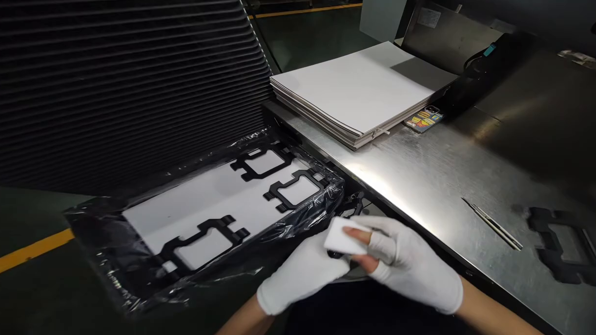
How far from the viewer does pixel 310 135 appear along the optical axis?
440 millimetres

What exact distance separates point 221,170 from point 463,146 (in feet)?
2.605

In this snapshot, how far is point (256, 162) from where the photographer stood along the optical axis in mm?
657

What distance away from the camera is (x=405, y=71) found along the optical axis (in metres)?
0.627

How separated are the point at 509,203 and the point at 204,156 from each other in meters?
0.862

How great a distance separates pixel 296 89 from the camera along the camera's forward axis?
428 millimetres

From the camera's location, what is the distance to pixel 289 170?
0.606 meters

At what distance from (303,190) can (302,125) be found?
0.890ft

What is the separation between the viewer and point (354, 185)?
0.488m

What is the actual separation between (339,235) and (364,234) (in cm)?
3.3

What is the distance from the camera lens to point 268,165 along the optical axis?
64.0 cm

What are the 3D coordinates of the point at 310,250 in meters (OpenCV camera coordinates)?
(0.017, 0.158, 0.237)

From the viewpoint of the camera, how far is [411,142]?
368mm

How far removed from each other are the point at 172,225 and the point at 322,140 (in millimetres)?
538

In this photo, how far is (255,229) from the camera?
0.548 m

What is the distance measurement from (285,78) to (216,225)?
0.557m

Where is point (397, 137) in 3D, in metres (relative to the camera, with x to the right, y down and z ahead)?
(0.267, -0.113, 0.385)

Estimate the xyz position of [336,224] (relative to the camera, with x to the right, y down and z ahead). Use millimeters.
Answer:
(49, 104, 213)
